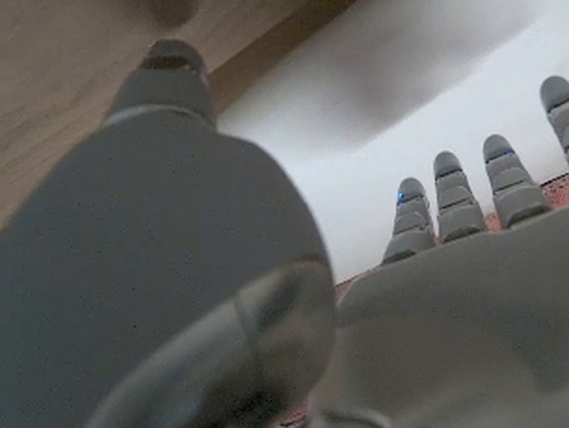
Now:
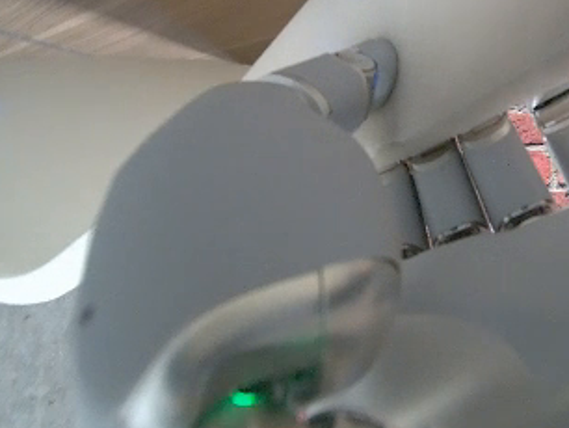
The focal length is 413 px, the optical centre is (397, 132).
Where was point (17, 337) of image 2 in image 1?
out of view
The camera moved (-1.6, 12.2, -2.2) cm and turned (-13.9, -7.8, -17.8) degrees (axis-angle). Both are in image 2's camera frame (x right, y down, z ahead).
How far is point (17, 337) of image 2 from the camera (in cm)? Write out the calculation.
Match in image 1: out of view, so can't triangulate
Estimated depth ~ 74.8 cm
